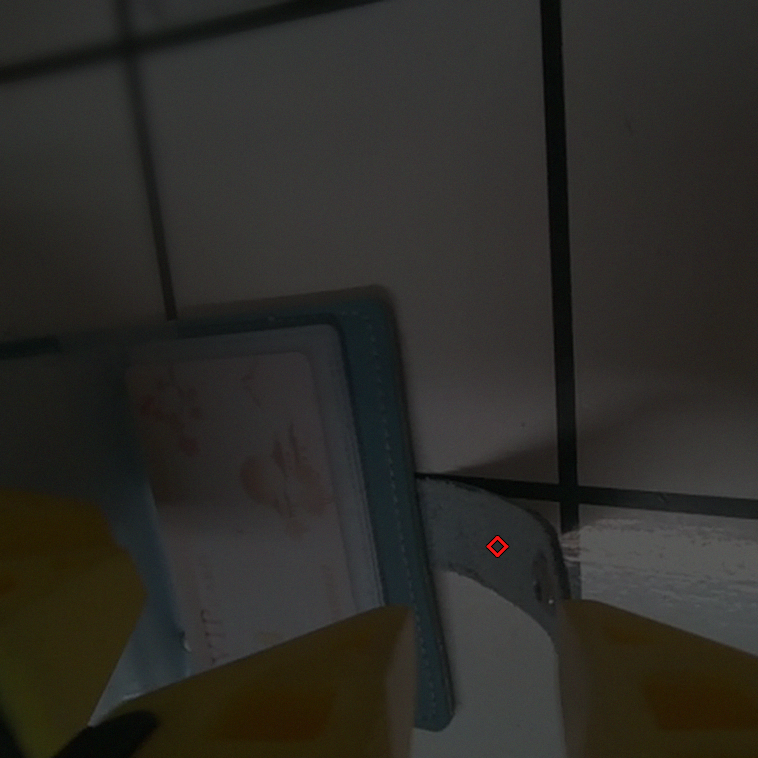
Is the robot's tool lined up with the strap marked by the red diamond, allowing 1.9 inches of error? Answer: Yes
